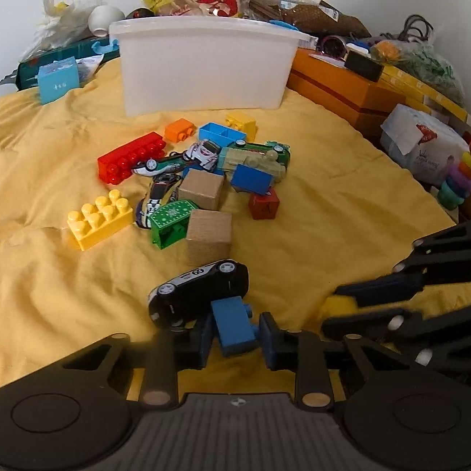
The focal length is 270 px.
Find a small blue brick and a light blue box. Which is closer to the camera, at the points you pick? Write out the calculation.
Small blue brick: at (233, 324), depth ≈ 13.5 cm
Light blue box: at (56, 79), depth ≈ 31.8 cm
Depths: 13.5 < 31.8
Closer: small blue brick
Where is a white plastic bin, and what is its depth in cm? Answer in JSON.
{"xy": [205, 67], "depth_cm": 28.1}
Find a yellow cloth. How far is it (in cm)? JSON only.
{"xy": [19, 253], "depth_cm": 15.6}
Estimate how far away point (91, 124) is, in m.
0.25
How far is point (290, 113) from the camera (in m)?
0.36
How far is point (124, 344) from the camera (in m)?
0.09
